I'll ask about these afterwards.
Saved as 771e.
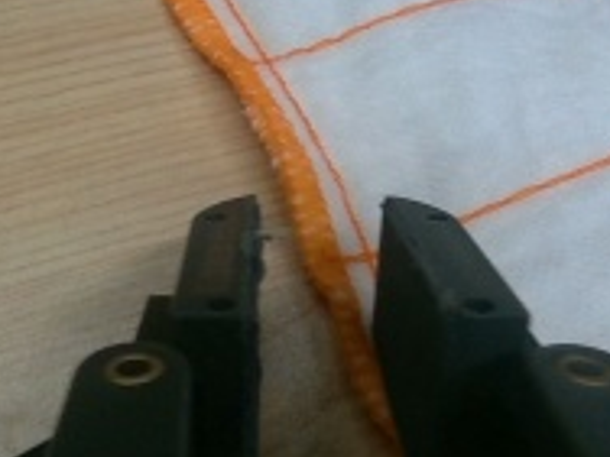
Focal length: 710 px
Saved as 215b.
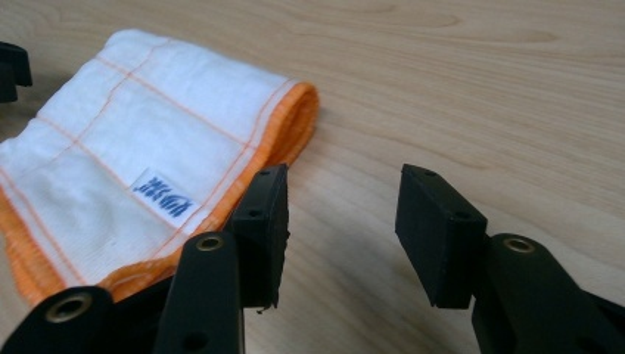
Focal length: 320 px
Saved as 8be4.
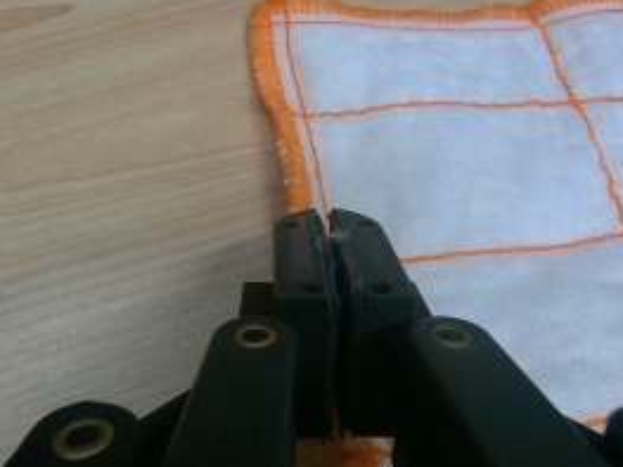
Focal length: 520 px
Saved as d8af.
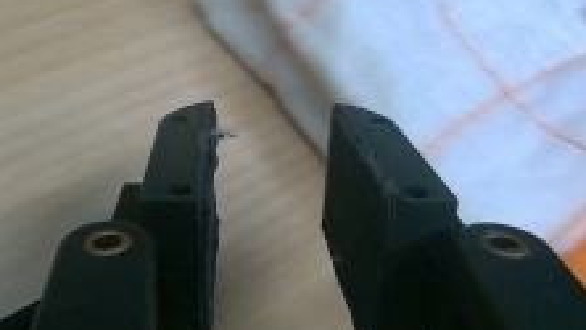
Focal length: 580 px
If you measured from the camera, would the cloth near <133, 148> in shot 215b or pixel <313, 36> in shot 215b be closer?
The cloth near <133, 148> in shot 215b is nearer.
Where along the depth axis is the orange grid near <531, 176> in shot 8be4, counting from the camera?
It's roughly 14.8 cm from the lens.
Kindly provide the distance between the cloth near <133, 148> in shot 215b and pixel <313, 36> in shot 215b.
That's roughly 12.9 cm.
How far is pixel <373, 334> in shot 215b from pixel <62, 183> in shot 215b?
They're about 14.1 cm apart.
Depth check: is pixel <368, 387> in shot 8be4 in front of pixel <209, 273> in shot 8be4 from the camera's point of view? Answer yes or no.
Yes.
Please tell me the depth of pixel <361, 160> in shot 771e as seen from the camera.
It's roughly 13.1 cm from the lens.
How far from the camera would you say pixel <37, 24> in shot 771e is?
Approximately 14.0 cm.
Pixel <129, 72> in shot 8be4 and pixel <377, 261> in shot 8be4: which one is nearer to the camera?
That would be pixel <377, 261> in shot 8be4.
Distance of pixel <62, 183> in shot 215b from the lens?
Its depth is about 13.8 cm.
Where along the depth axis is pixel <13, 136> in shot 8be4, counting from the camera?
Pixel <13, 136> in shot 8be4 sits about 12.5 cm away.
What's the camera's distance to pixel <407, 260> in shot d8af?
Around 7.9 cm.
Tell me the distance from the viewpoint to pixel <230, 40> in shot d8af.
Around 15.7 cm.
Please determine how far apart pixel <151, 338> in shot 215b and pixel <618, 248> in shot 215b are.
Looks like 14.2 cm.
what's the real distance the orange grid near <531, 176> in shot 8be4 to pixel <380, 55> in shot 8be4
That's roughly 5.8 cm.
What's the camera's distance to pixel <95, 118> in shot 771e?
I'd say 13.0 cm.
